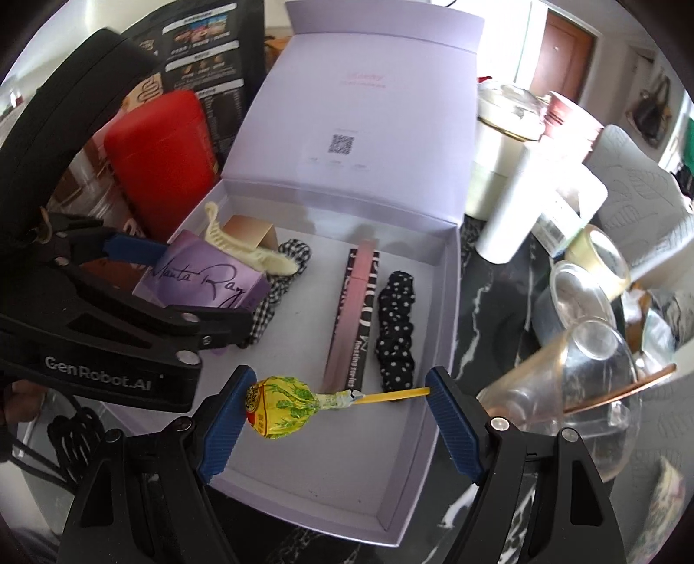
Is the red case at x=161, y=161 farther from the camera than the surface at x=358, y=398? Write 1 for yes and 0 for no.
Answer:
1
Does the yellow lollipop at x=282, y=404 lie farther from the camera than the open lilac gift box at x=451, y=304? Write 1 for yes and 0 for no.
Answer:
0
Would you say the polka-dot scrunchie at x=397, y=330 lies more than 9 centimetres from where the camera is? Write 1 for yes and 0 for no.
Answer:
1
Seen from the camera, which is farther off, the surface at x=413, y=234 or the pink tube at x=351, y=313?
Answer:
the surface at x=413, y=234
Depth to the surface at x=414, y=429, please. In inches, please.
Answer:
5.8 inches
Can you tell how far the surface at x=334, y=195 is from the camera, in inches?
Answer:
8.2 inches
